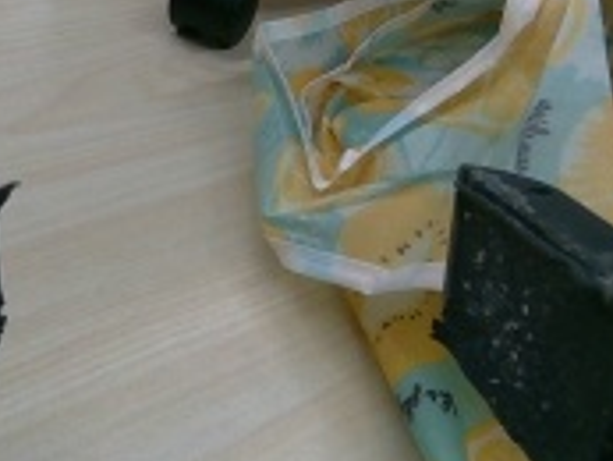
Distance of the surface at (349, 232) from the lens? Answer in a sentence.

That's 20.6cm.

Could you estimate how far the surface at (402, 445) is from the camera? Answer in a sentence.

I'd say 19.4cm.

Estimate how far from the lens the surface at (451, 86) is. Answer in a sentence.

It's about 21.1cm away.

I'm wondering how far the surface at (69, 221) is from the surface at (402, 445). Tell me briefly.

approx 11.0cm

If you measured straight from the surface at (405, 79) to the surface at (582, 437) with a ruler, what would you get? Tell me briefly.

Close to 20.9cm.

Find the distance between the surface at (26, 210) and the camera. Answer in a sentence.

Its depth is about 22.1cm.

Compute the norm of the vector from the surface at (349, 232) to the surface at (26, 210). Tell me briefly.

Roughly 9.5cm in a straight line.

